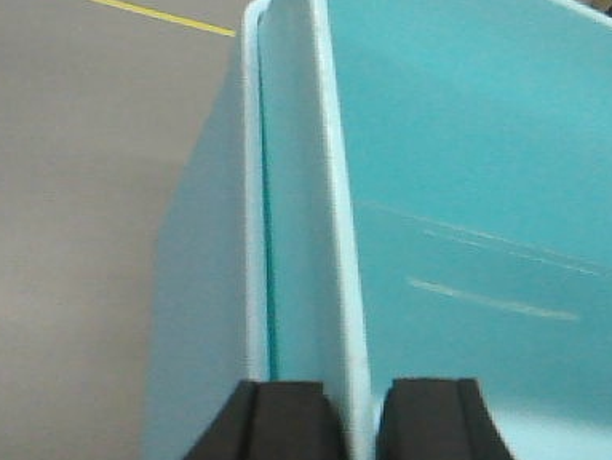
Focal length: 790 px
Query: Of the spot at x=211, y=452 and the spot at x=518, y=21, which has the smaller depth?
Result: the spot at x=211, y=452
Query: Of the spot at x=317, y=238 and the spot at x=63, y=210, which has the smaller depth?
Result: the spot at x=317, y=238
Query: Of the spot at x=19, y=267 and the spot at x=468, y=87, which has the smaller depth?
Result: the spot at x=468, y=87
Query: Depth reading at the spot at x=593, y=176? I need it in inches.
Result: 11.1 inches
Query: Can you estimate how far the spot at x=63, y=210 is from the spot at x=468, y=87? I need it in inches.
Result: 61.6 inches
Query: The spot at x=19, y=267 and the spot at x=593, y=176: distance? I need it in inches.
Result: 55.8 inches
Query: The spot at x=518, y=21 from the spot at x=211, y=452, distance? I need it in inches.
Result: 7.2 inches
